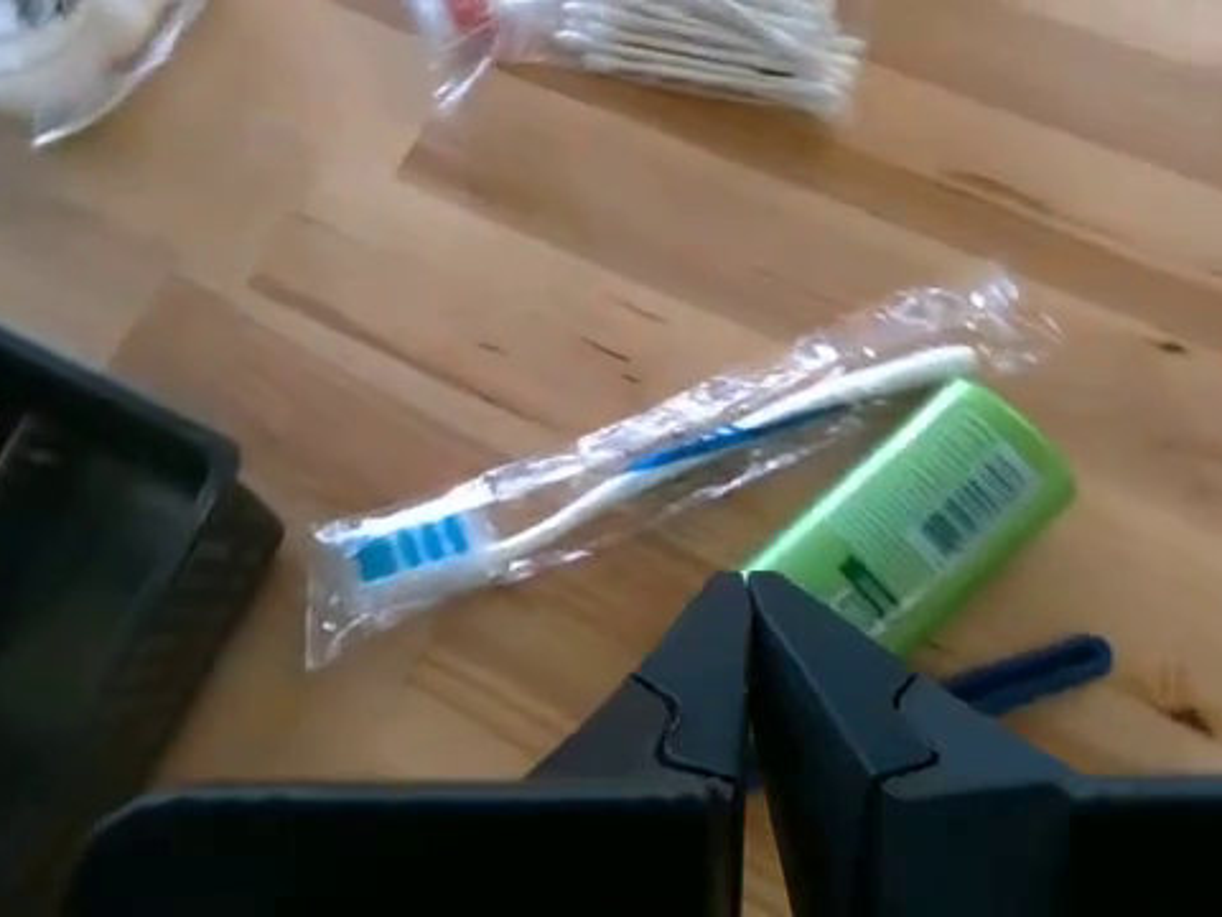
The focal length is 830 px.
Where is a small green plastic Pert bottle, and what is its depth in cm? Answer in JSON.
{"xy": [912, 531], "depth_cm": 17.6}
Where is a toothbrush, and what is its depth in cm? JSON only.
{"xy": [434, 556], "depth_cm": 19.5}
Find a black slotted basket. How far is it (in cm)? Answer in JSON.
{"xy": [64, 538], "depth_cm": 20.9}
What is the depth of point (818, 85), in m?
0.22
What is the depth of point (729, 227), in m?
0.22
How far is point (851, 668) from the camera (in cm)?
7.5
